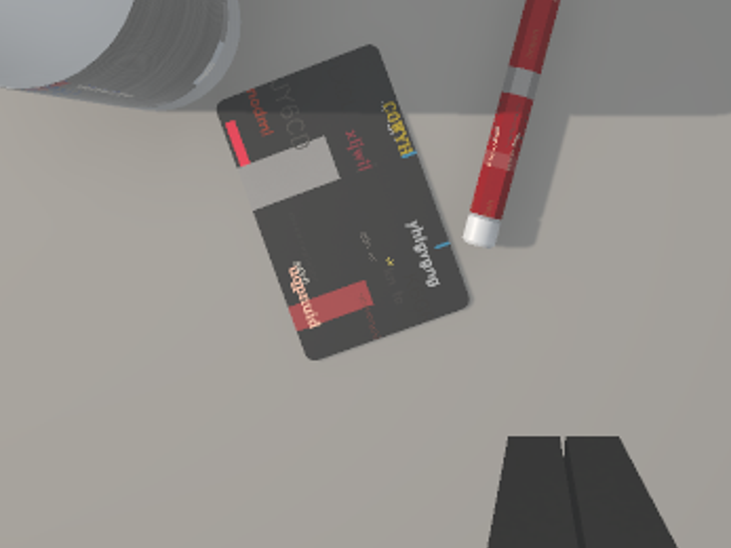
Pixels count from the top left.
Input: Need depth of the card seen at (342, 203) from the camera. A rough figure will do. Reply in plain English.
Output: Around 29 cm.
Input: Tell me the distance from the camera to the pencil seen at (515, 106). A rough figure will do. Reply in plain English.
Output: Depth: 28 cm.
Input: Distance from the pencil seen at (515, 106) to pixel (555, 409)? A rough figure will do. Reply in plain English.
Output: roughly 9 cm
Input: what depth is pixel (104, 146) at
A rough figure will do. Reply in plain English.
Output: Pixel (104, 146) sits about 30 cm away.
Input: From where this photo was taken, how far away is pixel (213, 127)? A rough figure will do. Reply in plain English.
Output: I'd say 30 cm.
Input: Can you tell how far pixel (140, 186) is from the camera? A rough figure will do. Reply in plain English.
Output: 30 cm from the camera.
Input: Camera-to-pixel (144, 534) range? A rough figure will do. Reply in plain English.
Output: Close to 31 cm.
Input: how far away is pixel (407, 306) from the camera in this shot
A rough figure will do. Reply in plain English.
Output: About 30 cm from the camera.
